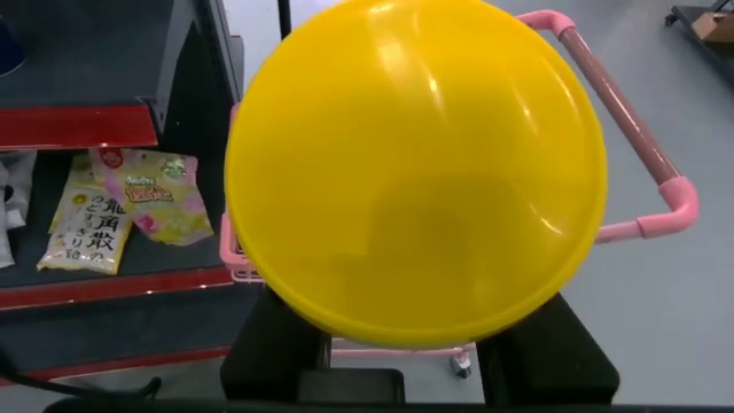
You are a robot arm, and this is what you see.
Operator: Relative to the camera, is the surface at column 638, row 36 farther off than the surface at column 660, row 379? Return a boolean.
Robot: true
Operator: Distance of the surface at column 210, row 100 relative to the surface at column 638, row 36?
Robot: roughly 279.4 cm
Operator: Estimate depth: the surface at column 78, row 243.
Robot: roughly 68.6 cm
Operator: How far away does the surface at column 705, row 301 sit from the point where this was shot?
Robot: roughly 142.1 cm
